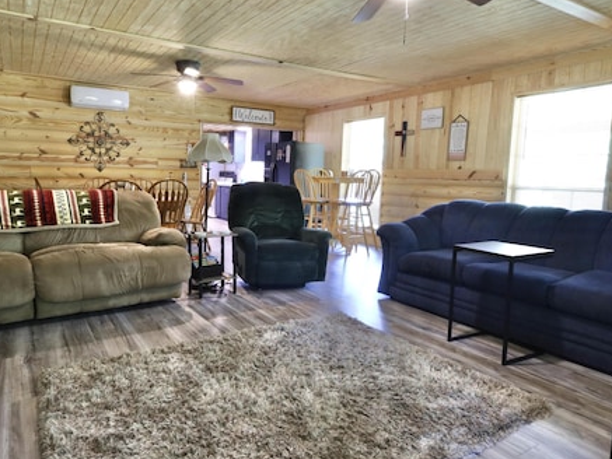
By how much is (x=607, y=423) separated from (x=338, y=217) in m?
4.20

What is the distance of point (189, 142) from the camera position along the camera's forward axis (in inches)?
261

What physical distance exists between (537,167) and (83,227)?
4.78m

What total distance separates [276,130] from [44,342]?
6.31m

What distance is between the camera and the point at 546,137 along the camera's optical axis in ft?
15.9

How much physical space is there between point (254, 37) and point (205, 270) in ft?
7.37

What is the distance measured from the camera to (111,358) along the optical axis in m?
2.22

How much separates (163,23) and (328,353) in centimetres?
299

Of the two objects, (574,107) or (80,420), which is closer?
(80,420)

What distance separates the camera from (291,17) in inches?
130

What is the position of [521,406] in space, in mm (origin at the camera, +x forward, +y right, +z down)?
(2107, 995, 830)

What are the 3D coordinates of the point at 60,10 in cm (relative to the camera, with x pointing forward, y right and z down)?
(297, -196, -176)

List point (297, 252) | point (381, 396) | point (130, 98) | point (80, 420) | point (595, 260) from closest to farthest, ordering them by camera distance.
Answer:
point (80, 420) < point (381, 396) < point (595, 260) < point (297, 252) < point (130, 98)

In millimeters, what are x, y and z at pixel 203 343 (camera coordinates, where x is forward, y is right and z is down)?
(2509, -650, 712)

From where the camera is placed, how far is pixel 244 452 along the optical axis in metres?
1.58

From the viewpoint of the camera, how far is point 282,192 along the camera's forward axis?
426 centimetres

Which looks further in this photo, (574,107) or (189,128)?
(189,128)

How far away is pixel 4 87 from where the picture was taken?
196 inches

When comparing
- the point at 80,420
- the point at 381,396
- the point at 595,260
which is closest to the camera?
the point at 80,420

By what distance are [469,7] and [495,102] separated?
7.19 ft

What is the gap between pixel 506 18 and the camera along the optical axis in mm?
3496

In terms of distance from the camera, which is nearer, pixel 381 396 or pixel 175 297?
pixel 381 396

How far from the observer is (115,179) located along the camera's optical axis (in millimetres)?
6007
